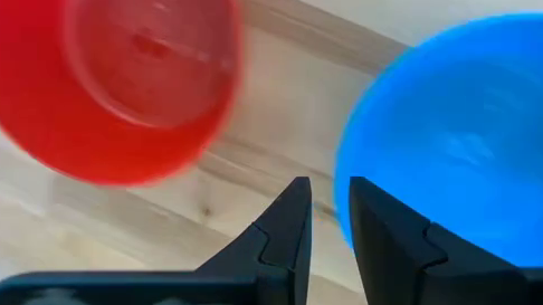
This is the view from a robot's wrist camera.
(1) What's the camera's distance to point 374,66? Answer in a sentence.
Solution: It's about 162 millimetres away.
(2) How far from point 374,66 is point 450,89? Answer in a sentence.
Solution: They're about 35 millimetres apart.
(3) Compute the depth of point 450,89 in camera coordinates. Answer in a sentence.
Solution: The camera is 143 millimetres from point 450,89.
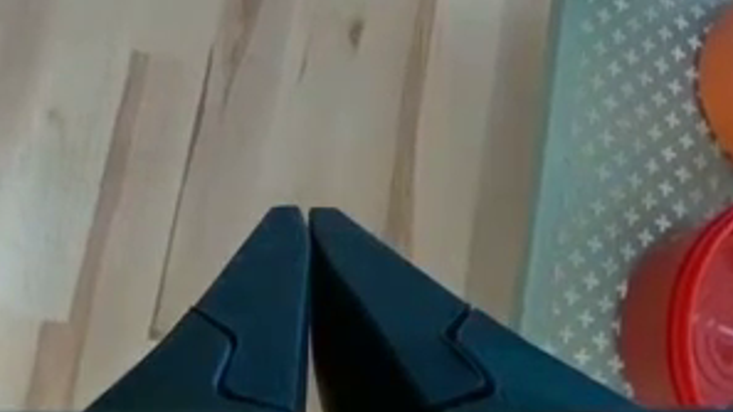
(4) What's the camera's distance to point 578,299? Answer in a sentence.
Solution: It's about 365 millimetres away.
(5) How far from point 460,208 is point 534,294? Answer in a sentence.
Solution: They're about 148 millimetres apart.
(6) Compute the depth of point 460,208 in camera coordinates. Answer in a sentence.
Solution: The camera is 501 millimetres from point 460,208.
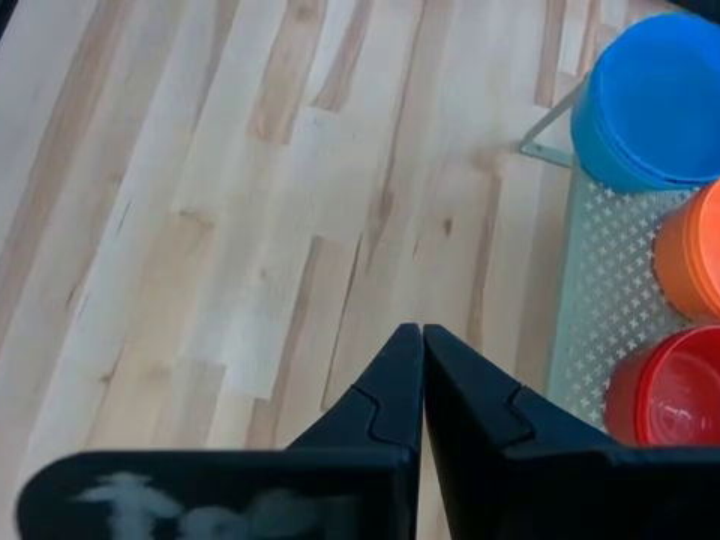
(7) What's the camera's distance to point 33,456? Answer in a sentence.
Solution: It's about 401 millimetres away.
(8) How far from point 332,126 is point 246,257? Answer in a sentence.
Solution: They're about 158 millimetres apart.
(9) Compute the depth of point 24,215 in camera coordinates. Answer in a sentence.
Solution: The camera is 435 millimetres from point 24,215.
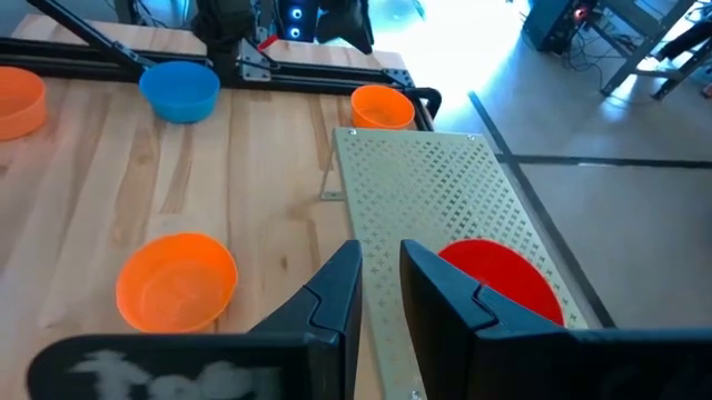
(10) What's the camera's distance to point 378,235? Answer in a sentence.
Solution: It's about 371 millimetres away.
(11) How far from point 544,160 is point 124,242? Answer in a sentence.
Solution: They're about 2387 millimetres apart.
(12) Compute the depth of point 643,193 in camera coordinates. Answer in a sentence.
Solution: The camera is 2282 millimetres from point 643,193.
